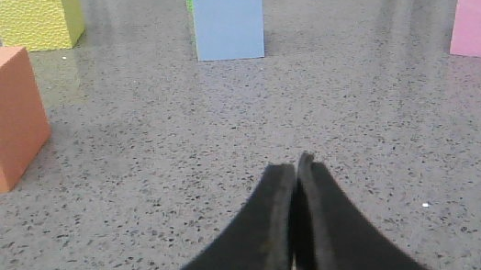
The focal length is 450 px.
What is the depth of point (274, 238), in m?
0.079
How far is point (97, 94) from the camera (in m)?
0.350
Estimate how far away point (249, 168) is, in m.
0.258
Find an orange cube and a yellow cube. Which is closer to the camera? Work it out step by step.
Orange cube: pixel (25, 129), depth ≈ 26.4 cm
Yellow cube: pixel (41, 17), depth ≈ 42.4 cm
Depths: 26.4 < 42.4
Closer: orange cube
